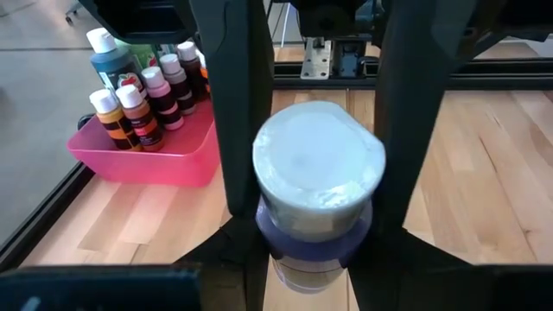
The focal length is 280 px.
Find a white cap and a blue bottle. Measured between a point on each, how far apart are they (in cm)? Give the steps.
White cap: pixel (100, 38), depth: about 35.1 cm
Blue bottle: pixel (112, 60), depth: about 36.2 cm
Offset in the image plane: about 2.5 cm
Depth offset = 36.2 - 35.1 = 1.1 cm
Distance = sqrt(offset in the image plane^2 + depth offset^2) = sqrt(2.5^2 + 1.1^2) = 2.7 cm
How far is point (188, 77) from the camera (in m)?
0.47
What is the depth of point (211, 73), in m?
0.07
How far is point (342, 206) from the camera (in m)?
0.05
